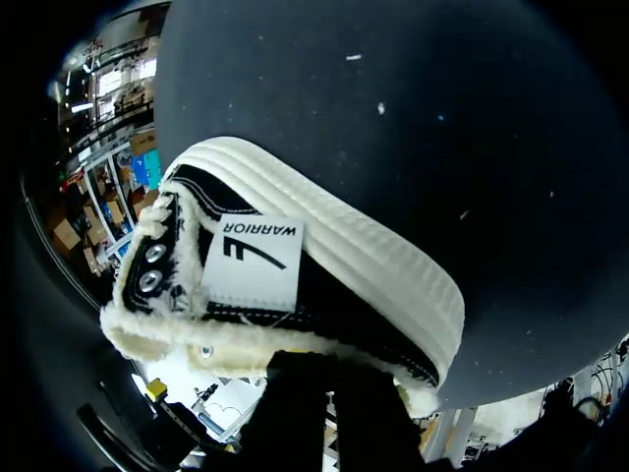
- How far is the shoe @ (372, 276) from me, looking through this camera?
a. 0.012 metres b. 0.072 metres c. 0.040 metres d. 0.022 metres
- b
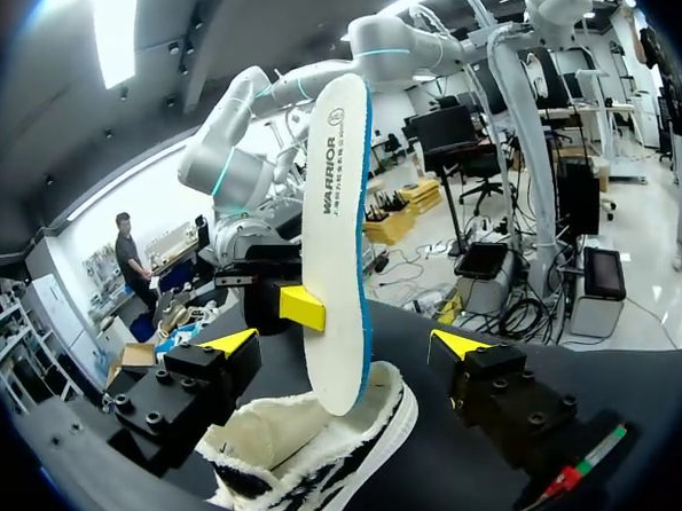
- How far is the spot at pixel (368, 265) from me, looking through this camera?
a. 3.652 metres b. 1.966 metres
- b
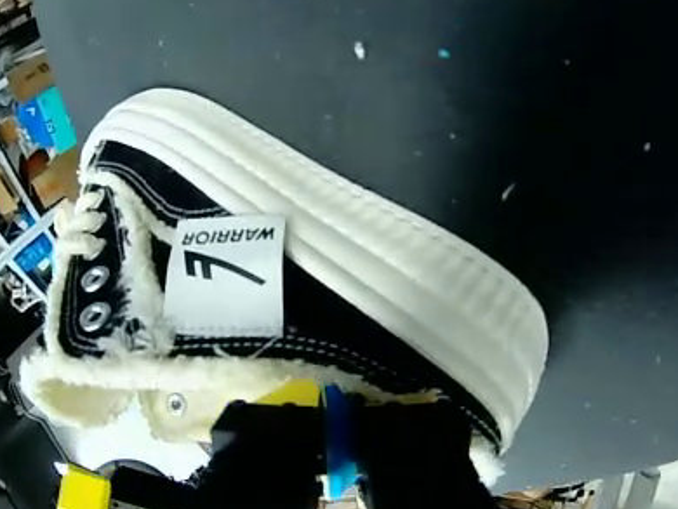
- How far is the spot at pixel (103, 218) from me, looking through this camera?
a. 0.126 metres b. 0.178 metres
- a
